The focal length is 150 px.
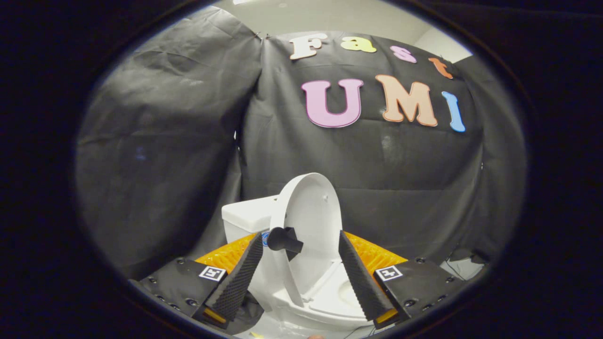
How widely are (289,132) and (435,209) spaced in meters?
0.89

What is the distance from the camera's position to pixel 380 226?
2.120 ft

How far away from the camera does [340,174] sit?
0.68 metres

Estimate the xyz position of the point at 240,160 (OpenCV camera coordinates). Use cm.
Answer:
(-31.0, -8.4, 68.6)

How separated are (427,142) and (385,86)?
14.97 inches

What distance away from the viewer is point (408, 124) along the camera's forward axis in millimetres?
582

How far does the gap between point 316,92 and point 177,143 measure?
2.169 ft

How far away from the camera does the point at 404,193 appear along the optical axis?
24.52 inches

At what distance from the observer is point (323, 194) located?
0.47m

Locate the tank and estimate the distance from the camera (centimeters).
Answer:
[248,216], 26.4 centimeters

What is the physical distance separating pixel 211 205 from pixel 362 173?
2.127 feet

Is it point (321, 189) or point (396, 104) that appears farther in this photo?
point (396, 104)

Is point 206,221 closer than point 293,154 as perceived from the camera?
Yes

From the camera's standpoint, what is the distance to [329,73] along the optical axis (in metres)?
0.63

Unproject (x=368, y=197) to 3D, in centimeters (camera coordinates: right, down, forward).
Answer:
(29.0, 11.2, 66.0)

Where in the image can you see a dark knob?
(284, 239)

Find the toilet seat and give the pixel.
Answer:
(330,301)

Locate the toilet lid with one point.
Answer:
(308, 221)

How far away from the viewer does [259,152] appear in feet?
2.32

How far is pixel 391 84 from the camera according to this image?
552mm

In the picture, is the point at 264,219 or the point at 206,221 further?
the point at 206,221
